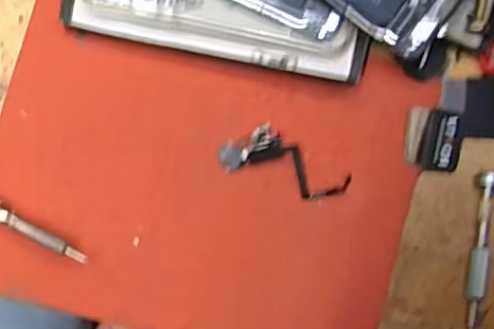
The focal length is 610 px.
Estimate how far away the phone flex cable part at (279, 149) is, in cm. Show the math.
Edge pixels: (227, 142), (348, 187)
Real span ≈ 7.8 cm
Span in pixels = √((348 − 227)² + (187 − 142)²) = 129 px
Depth = focal length × real span ÷ span in pixels = 610 × 7.8 ÷ 129 = 36.9 cm
